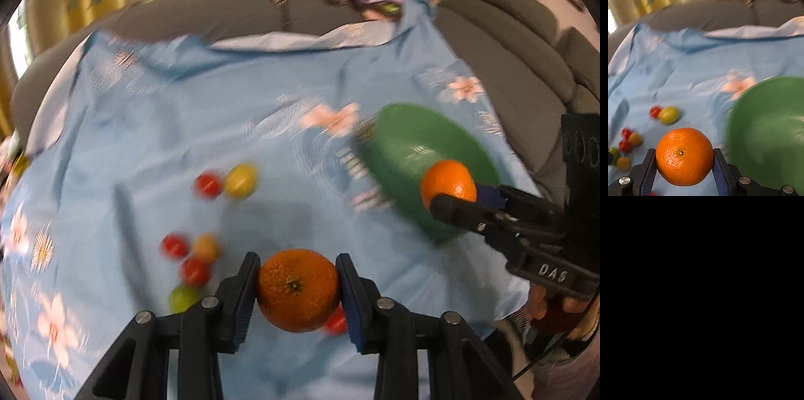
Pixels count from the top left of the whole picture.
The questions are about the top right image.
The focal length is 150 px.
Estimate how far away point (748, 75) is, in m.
0.321
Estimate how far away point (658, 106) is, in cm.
36.1
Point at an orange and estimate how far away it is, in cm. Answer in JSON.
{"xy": [685, 156], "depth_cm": 10.3}
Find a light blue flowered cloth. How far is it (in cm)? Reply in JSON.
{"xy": [685, 62], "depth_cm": 49.6}
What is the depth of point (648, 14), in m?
0.598
